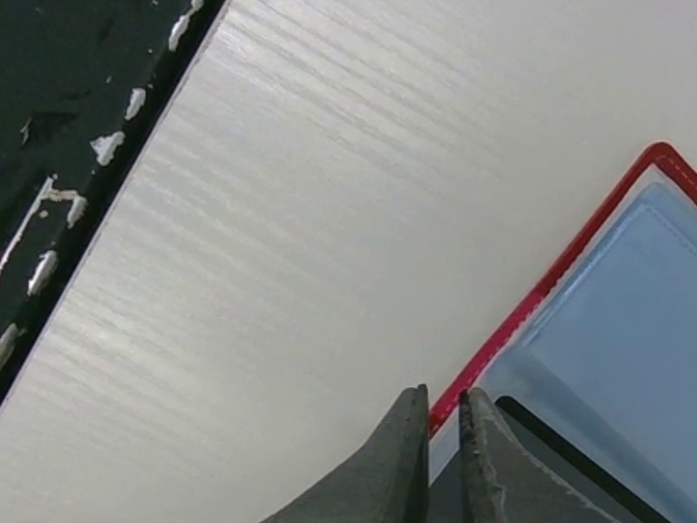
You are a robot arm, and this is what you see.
**What distance is pixel (146, 379) from the camera at?**
0.188 meters

**Estimate the true distance between pixel (323, 175) and pixel (322, 357).**
0.047 meters

**what's the real distance pixel (71, 104) to pixel (686, 319)**
0.168 meters

**Is pixel (322, 357) less than 0.44 meters out from the lens?**
yes

